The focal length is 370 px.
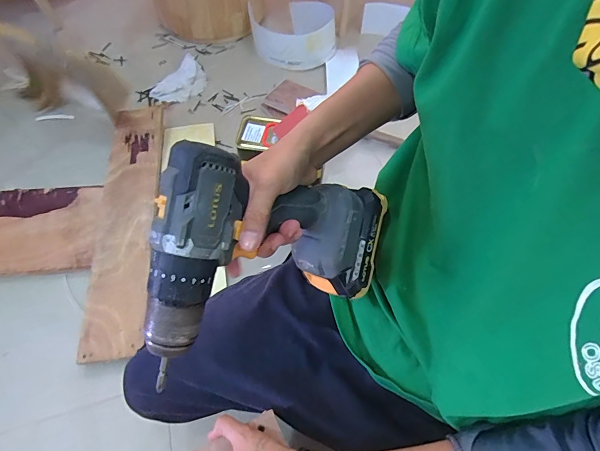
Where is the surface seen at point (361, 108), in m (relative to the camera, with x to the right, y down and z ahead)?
(0.060, -0.114, 0.357)

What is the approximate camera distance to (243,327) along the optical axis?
0.473m

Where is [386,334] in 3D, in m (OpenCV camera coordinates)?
(0.098, 0.123, 0.415)

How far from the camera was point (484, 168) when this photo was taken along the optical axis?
0.240m

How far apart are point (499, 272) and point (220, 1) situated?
1252 mm

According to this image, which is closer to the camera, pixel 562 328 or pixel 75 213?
pixel 562 328

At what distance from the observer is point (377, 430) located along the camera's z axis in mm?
409

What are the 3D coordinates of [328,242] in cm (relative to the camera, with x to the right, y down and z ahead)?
(2.8, 1.6, 35.4)

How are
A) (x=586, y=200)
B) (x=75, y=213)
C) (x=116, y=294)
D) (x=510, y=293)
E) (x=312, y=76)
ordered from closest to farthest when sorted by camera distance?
(x=586, y=200) < (x=510, y=293) < (x=116, y=294) < (x=75, y=213) < (x=312, y=76)

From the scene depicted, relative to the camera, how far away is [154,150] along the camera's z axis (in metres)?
0.917

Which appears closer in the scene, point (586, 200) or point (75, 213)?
point (586, 200)

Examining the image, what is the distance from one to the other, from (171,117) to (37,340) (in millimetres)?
649

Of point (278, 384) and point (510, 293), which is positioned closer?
point (510, 293)

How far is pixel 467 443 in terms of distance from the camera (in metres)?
0.290

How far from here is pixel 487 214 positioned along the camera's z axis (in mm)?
250

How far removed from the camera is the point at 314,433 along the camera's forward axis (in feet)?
1.364

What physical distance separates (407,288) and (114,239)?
666mm

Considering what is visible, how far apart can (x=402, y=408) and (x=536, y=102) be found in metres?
0.357

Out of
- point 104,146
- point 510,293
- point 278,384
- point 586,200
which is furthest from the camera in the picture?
point 104,146

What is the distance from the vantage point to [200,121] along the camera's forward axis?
106.0cm

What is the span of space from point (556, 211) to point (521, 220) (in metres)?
0.024

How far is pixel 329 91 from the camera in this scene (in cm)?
110.1

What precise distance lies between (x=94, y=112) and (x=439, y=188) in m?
1.069
